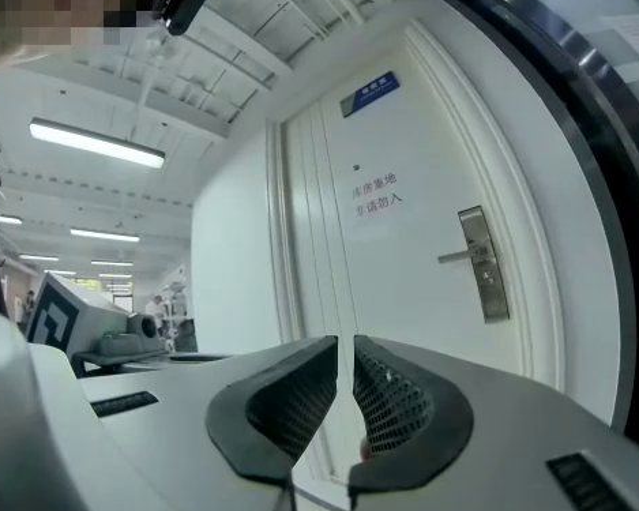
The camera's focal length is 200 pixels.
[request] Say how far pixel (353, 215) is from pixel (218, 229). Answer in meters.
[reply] 1.124 meters.
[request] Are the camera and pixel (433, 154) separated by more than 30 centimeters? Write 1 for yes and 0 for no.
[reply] 1
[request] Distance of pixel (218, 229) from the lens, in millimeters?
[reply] 1457 millimeters.
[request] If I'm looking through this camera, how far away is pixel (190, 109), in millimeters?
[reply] 1355 millimeters.
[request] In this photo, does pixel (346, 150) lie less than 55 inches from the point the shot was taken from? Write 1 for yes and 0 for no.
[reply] 1
